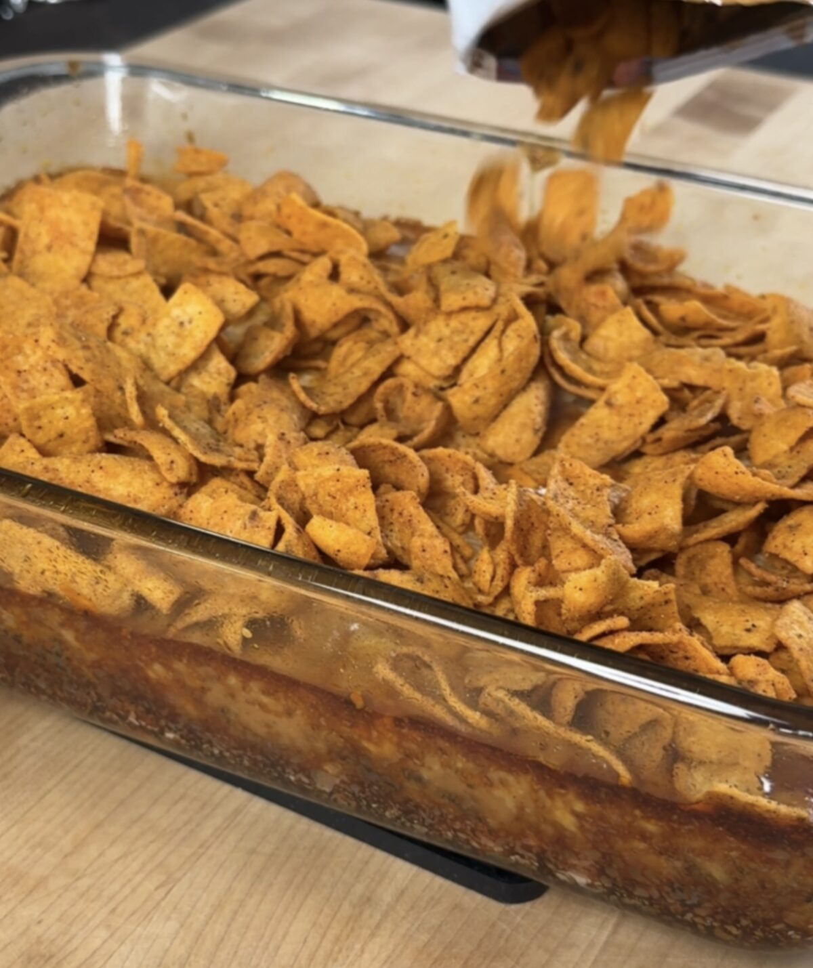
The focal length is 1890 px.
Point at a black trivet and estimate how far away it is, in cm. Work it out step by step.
Location: (384, 840)
Edge pixels: (117, 733), (541, 895)
Size in the image = √((541 − 117)² + (895 − 733)²) = 454 px
Actual size ≈ 16.5 cm
Distance from the camera = focal length × actual size / size in the image = 1890 × 16.5 / 454 = 68.7 cm
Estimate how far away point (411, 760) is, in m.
0.647
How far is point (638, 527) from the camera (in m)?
0.728
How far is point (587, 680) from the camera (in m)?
0.599
